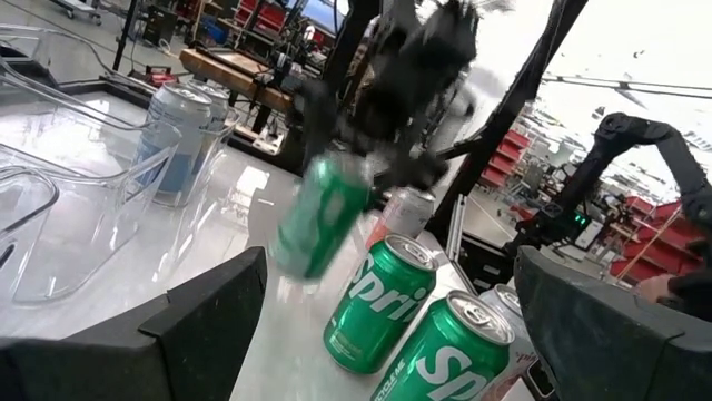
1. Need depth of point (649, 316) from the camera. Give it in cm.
6.6 centimetres.
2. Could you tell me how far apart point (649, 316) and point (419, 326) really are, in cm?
22.0 centimetres.
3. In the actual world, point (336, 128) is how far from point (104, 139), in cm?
36.5 centimetres.
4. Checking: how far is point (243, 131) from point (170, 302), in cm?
79.2 centimetres.
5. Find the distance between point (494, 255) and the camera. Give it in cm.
92.2 centimetres.
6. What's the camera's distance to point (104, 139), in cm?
50.6 centimetres.
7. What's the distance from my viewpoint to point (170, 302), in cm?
7.1 centimetres.
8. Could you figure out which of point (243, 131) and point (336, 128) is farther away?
Point (243, 131).
